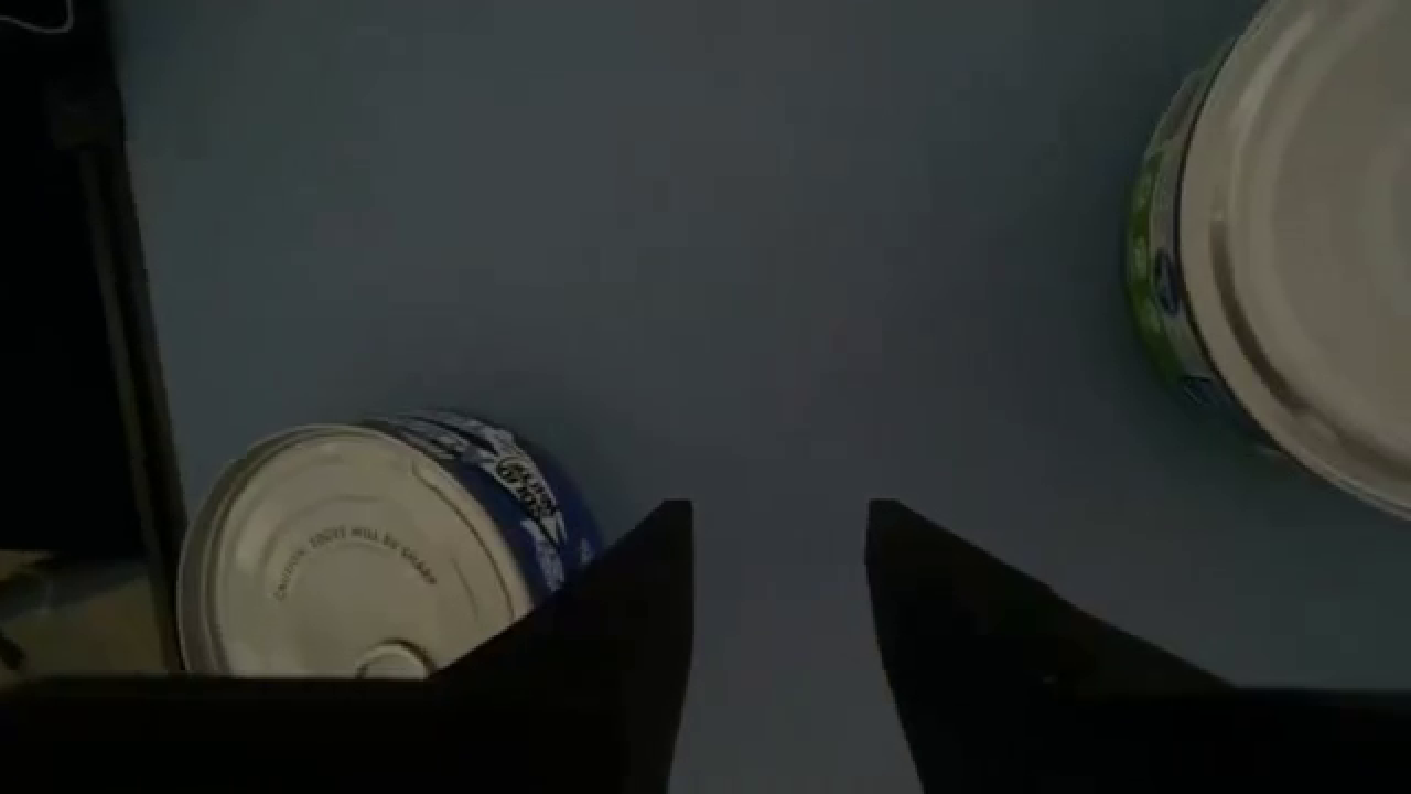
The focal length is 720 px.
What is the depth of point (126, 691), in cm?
3.5
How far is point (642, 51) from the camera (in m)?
0.144
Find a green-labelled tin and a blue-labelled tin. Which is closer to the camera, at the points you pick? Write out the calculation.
Green-labelled tin: at (1290, 245), depth ≈ 9.0 cm
Blue-labelled tin: at (378, 554), depth ≈ 13.6 cm
Depths: 9.0 < 13.6
Closer: green-labelled tin
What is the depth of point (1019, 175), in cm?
12.8
